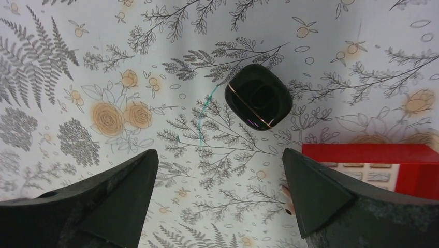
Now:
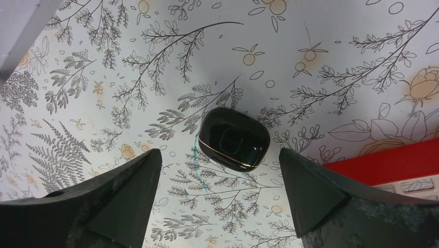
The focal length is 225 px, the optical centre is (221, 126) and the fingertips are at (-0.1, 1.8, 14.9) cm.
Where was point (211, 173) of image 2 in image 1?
[215, 126]
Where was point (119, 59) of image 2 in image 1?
out of view
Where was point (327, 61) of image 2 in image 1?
[362, 59]
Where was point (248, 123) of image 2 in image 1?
[281, 87]
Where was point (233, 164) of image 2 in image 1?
[251, 119]
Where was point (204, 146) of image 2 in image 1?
[233, 94]
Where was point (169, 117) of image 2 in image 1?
[198, 58]
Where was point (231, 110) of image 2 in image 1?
[270, 70]
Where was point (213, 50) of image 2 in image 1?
[274, 11]
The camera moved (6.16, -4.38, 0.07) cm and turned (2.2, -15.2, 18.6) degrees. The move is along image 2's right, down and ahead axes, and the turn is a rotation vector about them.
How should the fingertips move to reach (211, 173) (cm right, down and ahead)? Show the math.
Match in image 1: (215, 126)
Lens distortion: small
Without the rotation = (215, 126) rotated by (-2.2, 15.2, -18.6) degrees = (276, 127)
Shift in x = 276 − 211 = 65 px
Pixels from centre = 276 − 221 = 55 px
Depth = (focal length × move right − pixels from centre × move ahead) / shift = (225 × 6.16 − 55 × 0.07) / 65 = (1386 − 3.85) / 65 = 1382.15 / 65 = 21.3 cm
Right of the camera = (x − centre x) × depth / focal length = (211 − 221) × 21.3 / 225 = -0.9 cm
Down from the camera = (y − centre y) × depth / focal length = (173 − 126) × 21.3 / 225 = 4.4 cm
From the fingertips = (right, down, depth) − fingertips = (-0.9, 4.4, 21.3) − (-0.1, 1.8, 14.9) = (-0.8, 2.6, 6.4) cm
Between the fingers? no
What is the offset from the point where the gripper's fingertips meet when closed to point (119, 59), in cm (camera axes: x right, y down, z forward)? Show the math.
Match in image 1: out of view, so can't triangulate
Depth ≈ 19.5 cm
Right of the camera ≈ -9.0 cm
Down from the camera ≈ -5.9 cm
From the fingertips = (right, down, depth) − fingertips = (-9.0, -5.9, 19.5) − (-0.1, 1.8, 14.9) = (-8.9, -7.7, 4.6) cm
Between the fingers? no
